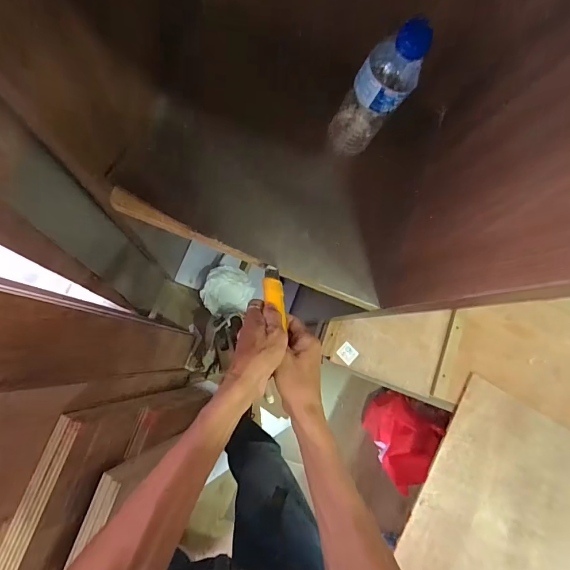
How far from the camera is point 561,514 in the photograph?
1.049 metres

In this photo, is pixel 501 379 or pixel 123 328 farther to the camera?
pixel 501 379

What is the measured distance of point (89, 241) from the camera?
0.644 meters

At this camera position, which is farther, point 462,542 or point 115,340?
point 462,542

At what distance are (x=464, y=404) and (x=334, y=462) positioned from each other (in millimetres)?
759

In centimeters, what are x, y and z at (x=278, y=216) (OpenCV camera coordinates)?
(-1.0, -10.1, 55.8)

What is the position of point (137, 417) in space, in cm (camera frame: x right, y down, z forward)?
(-30.8, 27.7, 79.5)

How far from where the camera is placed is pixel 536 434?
3.442ft

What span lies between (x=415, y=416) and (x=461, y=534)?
35.6cm

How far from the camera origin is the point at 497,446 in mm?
1037

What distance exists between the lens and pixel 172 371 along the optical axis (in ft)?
3.652

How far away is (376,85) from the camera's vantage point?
0.413 m

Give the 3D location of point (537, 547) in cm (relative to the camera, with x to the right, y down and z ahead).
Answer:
(68.2, 71.0, 102.7)

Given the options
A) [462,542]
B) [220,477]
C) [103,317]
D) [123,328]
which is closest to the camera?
[103,317]

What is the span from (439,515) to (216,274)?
94.8 centimetres

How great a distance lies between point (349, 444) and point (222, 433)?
3.817ft

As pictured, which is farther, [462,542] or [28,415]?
[462,542]

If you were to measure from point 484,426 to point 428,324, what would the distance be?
1.000 feet

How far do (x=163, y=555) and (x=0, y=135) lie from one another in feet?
1.417

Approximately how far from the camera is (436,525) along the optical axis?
99.0 cm

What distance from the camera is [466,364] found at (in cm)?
104.6

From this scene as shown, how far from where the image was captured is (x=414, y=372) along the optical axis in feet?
3.368

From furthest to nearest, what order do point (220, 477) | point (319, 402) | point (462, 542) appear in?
1. point (220, 477)
2. point (462, 542)
3. point (319, 402)
